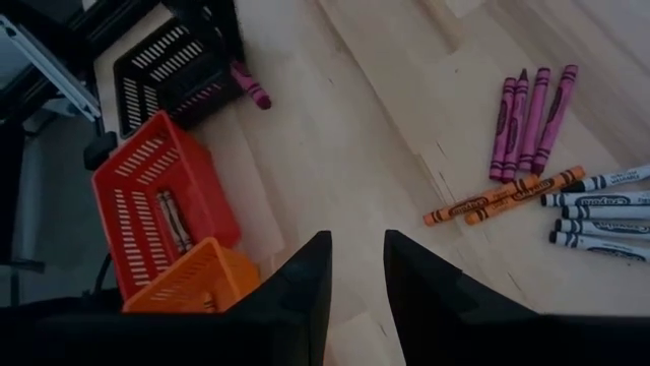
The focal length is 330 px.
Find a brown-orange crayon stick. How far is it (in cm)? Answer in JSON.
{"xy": [572, 174], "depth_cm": 22.4}
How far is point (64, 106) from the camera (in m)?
1.891
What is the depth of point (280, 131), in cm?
33.6
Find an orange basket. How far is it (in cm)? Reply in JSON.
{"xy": [213, 273], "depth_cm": 30.2}
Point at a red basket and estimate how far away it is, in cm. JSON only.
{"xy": [160, 161], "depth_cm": 36.4}
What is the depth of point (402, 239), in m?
0.098
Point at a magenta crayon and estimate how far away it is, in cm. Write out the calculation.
Pixel: (563, 95)
Edges: (536, 174), (573, 65)
Size in pixels = sqrt((573 - 536)**2 + (174 - 65)**2) = 115 px
Physical size ~ 8.4 cm
Distance from the camera = focal length * physical size / size in pixels = 330 * 8.4 / 115 = 24.1 cm
